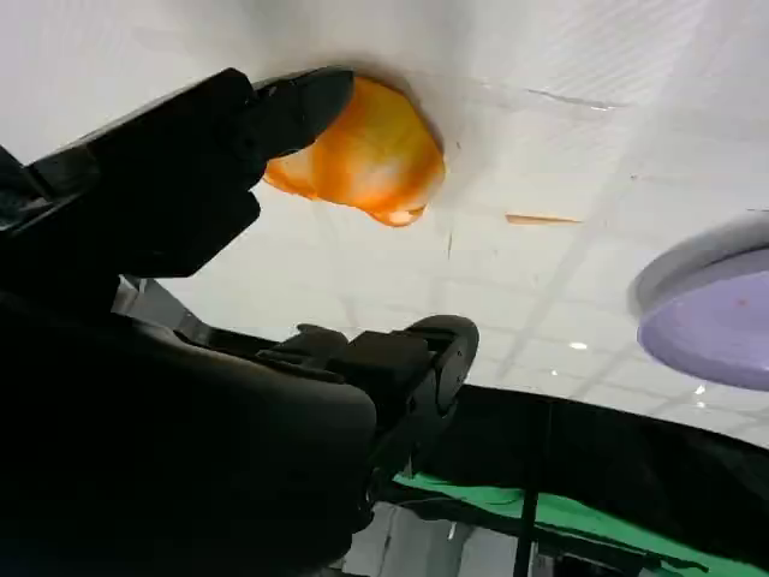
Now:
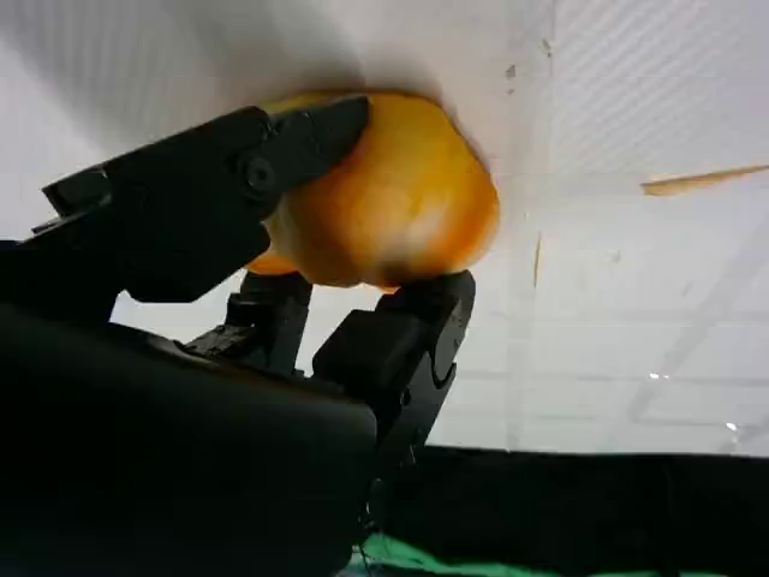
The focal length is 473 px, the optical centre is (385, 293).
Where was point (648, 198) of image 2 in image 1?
[510, 224]
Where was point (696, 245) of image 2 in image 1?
[538, 254]
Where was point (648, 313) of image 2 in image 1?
[515, 288]
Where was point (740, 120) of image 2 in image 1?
[551, 197]
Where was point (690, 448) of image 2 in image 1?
[549, 391]
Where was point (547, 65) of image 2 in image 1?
[458, 151]
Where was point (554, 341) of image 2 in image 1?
[459, 296]
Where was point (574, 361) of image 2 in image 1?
[472, 311]
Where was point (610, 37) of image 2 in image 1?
[488, 148]
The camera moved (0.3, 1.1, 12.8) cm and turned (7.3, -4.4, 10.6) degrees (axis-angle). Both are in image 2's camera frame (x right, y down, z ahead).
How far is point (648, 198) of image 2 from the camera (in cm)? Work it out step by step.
Match in image 1: (510, 224)
Lens distortion: small
Without the rotation = (510, 224) rotated by (-7.3, 4.4, -10.6) degrees = (538, 258)
Disparity in x = 538 - 648 = -110 px
Pixels from centre = 538 - 385 = 153 px
Depth = (focal length · move right - pixels from centre · move ahead) / disparity = (473 · 0.3 - 153 · 12.8) / (-110) = (141.9 - 1958.4) / (-110) = -1816.5 / (-110) = 16.5 cm
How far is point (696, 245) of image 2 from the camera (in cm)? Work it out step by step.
Match in image 1: (538, 254)
Lens distortion: small
Without the rotation = (538, 254) rotated by (-7.3, 4.4, -10.6) degrees = (573, 282)
Disparity in x = 573 - 696 = -123 px
Pixels from centre = 573 - 385 = 188 px
Depth = (focal length · move right - pixels from centre · move ahead) / disparity = (473 · 0.3 - 188 · 12.8) / (-123) = (141.9 - 2406.4) / (-123) = -2264.5 / (-123) = 18.4 cm
